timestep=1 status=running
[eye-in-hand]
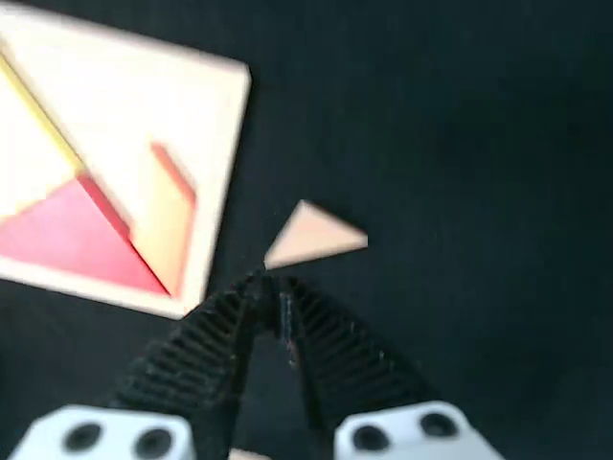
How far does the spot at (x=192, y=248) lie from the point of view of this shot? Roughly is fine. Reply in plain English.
The camera is separated from the spot at (x=192, y=248) by 205 mm.
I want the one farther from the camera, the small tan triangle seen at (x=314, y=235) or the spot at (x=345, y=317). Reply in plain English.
Between the spot at (x=345, y=317) and the small tan triangle seen at (x=314, y=235), the one that lies farther from the camera is the small tan triangle seen at (x=314, y=235).
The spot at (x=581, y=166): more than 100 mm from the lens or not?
Yes.
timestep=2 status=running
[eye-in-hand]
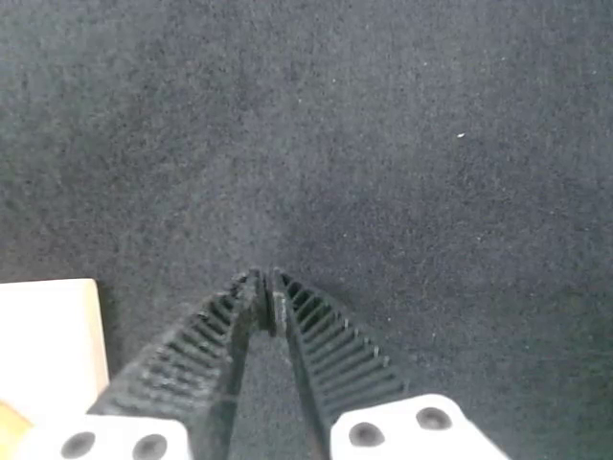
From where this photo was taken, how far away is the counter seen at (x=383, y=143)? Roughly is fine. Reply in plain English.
The counter seen at (x=383, y=143) sits 135 mm from the camera.
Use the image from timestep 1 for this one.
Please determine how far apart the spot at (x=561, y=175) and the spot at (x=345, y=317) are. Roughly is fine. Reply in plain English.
The segment joining the spot at (x=561, y=175) and the spot at (x=345, y=317) has a length of 148 mm.
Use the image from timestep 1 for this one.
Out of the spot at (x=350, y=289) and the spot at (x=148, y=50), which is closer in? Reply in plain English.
The nearer to the camera, of the spot at (x=350, y=289) and the spot at (x=148, y=50), is the spot at (x=148, y=50).
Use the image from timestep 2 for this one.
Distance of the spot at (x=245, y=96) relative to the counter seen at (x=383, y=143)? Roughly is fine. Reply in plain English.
The real-world distance between the counter seen at (x=383, y=143) and the spot at (x=245, y=96) is approximately 45 mm.
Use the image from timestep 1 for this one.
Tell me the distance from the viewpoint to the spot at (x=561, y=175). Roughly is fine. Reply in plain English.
The picture puts the spot at (x=561, y=175) at a depth of 198 mm.
